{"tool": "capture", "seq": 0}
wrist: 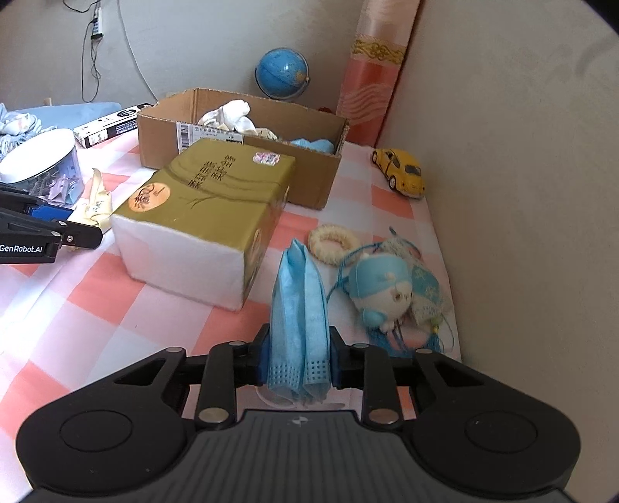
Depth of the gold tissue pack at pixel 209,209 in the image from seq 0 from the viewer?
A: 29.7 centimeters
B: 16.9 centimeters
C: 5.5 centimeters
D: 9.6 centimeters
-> B
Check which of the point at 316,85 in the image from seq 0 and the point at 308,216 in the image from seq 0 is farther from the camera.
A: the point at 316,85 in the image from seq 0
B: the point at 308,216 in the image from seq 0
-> A
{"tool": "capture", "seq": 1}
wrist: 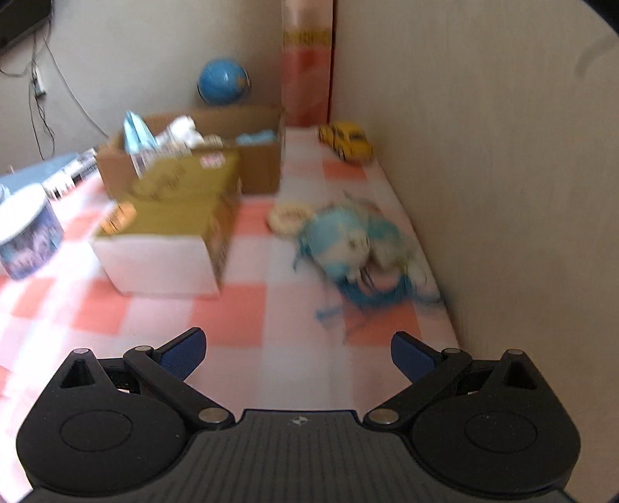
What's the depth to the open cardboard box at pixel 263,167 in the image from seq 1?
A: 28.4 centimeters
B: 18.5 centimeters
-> A
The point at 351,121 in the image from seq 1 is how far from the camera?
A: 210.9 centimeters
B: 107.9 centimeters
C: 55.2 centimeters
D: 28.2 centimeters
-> C
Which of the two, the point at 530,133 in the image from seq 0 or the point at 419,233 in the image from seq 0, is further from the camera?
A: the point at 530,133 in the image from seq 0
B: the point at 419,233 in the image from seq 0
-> B
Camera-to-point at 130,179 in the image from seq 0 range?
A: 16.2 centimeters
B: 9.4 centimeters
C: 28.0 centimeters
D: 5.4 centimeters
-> C
